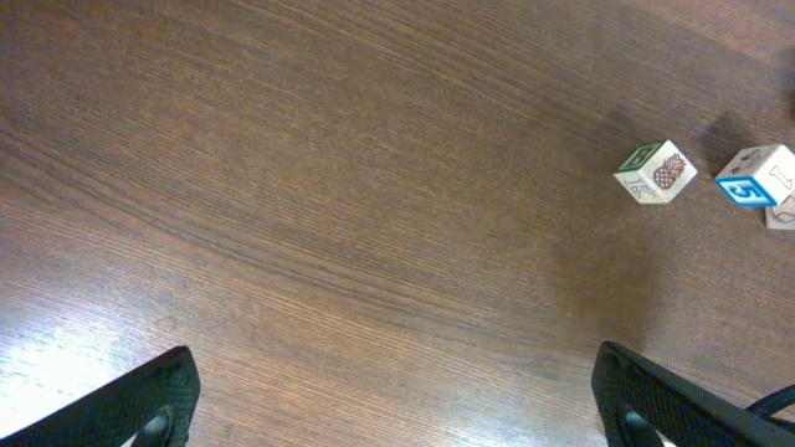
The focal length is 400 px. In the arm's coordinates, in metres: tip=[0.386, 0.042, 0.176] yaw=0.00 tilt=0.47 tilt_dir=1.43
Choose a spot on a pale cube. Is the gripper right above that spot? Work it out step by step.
Pale cube: at (754, 179)
Where the gripper would land: (378, 274)
Gap right in the image: about 0.251 m
Gap up in the image: about 0.068 m
Image right, in the arm's axes = (cos(yaw), sin(yaw)) = (cos(0.00), sin(0.00)) = (1.000, 0.000)
Image up, in the arm's axes = (-sin(yaw), cos(yaw)) = (0.000, 1.000)
Move = gap right * image right + gap up * image up = 0.251 * (1.000, 0.000) + 0.068 * (0.000, 1.000) = (0.251, 0.068) m
Goal = tip + move = (0.386, 0.042) + (0.251, 0.068) = (0.637, 0.110) m
Length of the move = sqrt(0.251^2 + 0.068^2) = 0.260 m
Lined up (within 0.02 m)? 0.260 >= 0.02, so no
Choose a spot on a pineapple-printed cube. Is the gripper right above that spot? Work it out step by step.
Pineapple-printed cube: at (655, 174)
Where the gripper would land: (378, 274)
Gap right in the image: about 0.180 m
Gap up in the image: about 0.069 m
Image right, in the arm's axes = (cos(yaw), sin(yaw)) = (cos(0.00), sin(0.00)) = (1.000, 0.000)
Image up, in the arm's axes = (-sin(yaw), cos(yaw)) = (0.000, 1.000)
Move = gap right * image right + gap up * image up = 0.180 * (1.000, 0.000) + 0.069 * (0.000, 1.000) = (0.180, 0.069) m
Goal = tip + move = (0.386, 0.042) + (0.180, 0.069) = (0.566, 0.111) m
Length of the move = sqrt(0.180^2 + 0.069^2) = 0.193 m
Lined up (within 0.02 m)? 0.193 >= 0.02, so no
